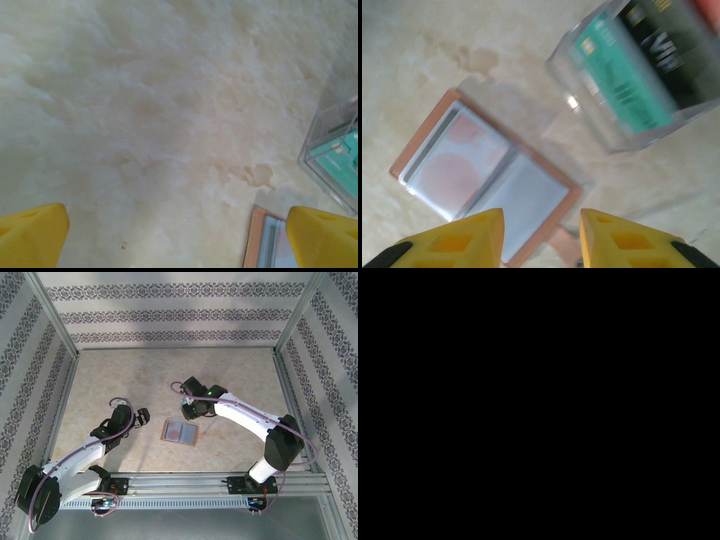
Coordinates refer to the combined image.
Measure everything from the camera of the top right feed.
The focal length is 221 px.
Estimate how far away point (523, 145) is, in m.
0.212
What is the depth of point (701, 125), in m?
0.203
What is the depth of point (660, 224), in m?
0.211
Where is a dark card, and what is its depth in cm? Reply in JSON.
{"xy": [667, 56], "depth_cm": 15.4}
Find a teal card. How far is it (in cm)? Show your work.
Position in the image: (619, 83)
Opposite edges: (585, 30), (648, 129)
Size in the image = sqrt((648 - 585)**2 + (129 - 30)**2) = 117 px
Actual size ~ 9.1 cm
Distance from the camera = focal length * actual size / size in the image = 221 * 9.1 / 117 = 17.2 cm
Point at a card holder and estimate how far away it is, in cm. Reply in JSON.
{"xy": [488, 178], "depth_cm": 20.3}
